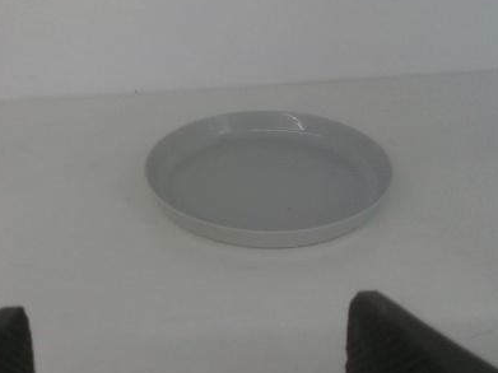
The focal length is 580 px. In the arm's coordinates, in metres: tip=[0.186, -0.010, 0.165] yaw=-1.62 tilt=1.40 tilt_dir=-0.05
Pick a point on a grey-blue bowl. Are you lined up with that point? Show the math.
Grey-blue bowl: at (269, 175)
Going straight down, the gripper lands: below the image
Error right in the image ≈ 0.071 m
Error up in the image ≈ 0.322 m
Image right, in the arm's axes = (cos(yaw), sin(yaw)) = (cos(-1.62), sin(-1.62)) = (-0.049, -0.999)
Image up, in the arm's axes = (-sin(yaw), cos(yaw)) = (0.999, -0.049)
Move = error right · image right + error up · image up = 0.071 · (-0.049, -0.999) + 0.322 · (0.999, -0.049) = (0.318, -0.087) m
New position = tip + move = (0.186, -0.010) + (0.318, -0.087) = (0.504, -0.097) m
Distance to move = √(0.318² + (-0.087)²) = 0.330 m
Lined up (within 0.02 m)? 0.330 ≥ 0.02, so no
